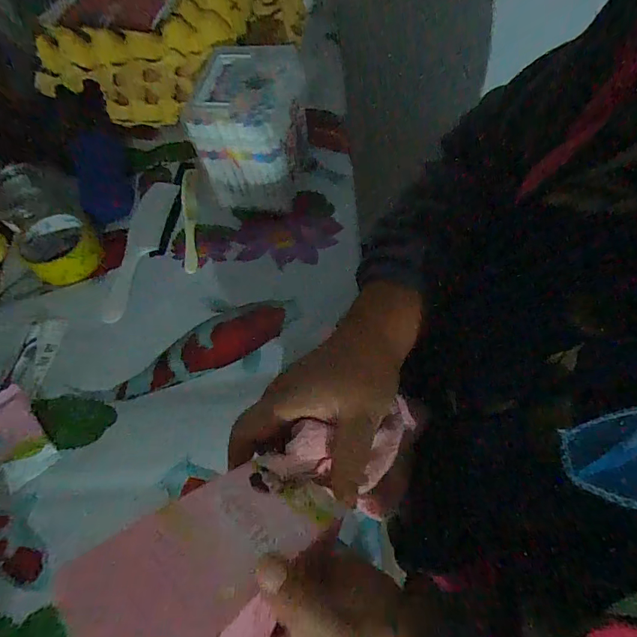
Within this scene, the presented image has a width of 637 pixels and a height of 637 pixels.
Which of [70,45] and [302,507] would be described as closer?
[302,507]

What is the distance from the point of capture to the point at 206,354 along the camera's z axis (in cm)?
46.9

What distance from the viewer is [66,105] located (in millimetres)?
589

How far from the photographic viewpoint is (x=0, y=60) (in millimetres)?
535

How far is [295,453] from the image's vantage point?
0.26 m

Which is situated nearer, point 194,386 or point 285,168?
point 194,386

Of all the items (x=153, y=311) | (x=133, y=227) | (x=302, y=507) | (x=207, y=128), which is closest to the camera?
(x=302, y=507)

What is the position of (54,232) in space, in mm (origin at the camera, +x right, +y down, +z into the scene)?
(-352, -114, 537)

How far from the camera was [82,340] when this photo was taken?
488 mm

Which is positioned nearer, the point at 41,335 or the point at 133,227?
the point at 41,335

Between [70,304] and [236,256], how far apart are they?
0.714 ft

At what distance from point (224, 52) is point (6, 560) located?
1.958 ft

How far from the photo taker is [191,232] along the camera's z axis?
0.55 metres

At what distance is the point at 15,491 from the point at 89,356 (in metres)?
0.15

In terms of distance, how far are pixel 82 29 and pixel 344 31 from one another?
34.7cm

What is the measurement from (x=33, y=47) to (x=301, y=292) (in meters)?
0.50

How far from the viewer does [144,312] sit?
0.50 meters

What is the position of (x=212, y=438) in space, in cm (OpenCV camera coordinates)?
(-10.8, 12.1, 41.2)

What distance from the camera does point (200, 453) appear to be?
0.41 metres

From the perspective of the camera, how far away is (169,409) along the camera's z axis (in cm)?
43.4

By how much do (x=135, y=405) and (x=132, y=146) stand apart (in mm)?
428

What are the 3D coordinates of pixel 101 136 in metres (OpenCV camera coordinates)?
(-0.332, -0.277, 0.612)

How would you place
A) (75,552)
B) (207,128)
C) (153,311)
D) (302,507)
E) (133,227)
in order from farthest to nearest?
(133,227), (153,311), (207,128), (75,552), (302,507)
